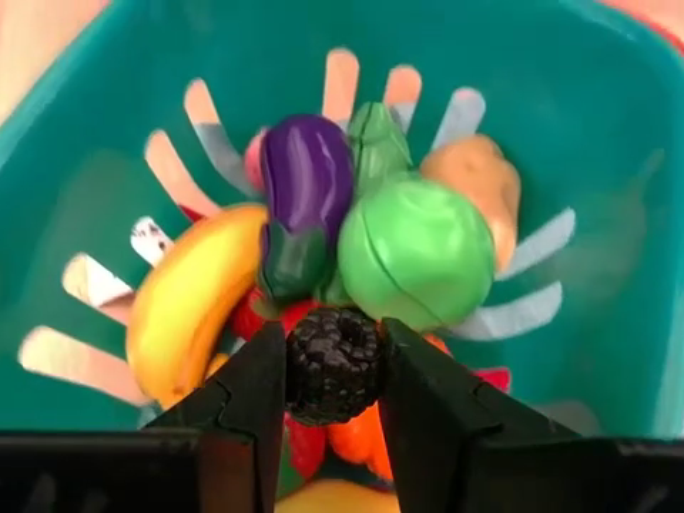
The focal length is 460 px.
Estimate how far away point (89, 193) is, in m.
0.145
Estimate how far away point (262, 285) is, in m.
0.161
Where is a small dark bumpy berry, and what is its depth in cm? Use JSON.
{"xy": [331, 362], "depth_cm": 9.2}
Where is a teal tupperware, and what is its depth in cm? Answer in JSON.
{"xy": [570, 128], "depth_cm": 15.5}
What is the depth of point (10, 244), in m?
0.124
